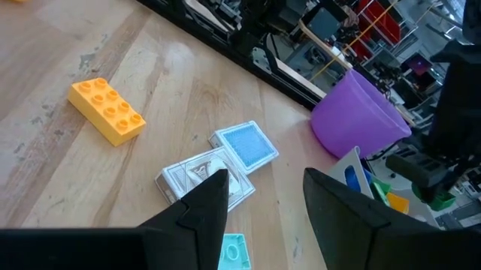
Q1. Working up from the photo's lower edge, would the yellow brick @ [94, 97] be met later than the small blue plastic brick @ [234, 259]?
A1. Yes.

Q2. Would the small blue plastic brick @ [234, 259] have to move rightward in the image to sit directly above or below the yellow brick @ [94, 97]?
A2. No.

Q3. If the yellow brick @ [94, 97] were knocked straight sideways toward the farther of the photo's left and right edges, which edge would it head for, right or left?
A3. Right.

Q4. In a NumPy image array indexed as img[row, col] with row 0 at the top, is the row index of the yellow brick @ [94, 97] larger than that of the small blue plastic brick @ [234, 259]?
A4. No.

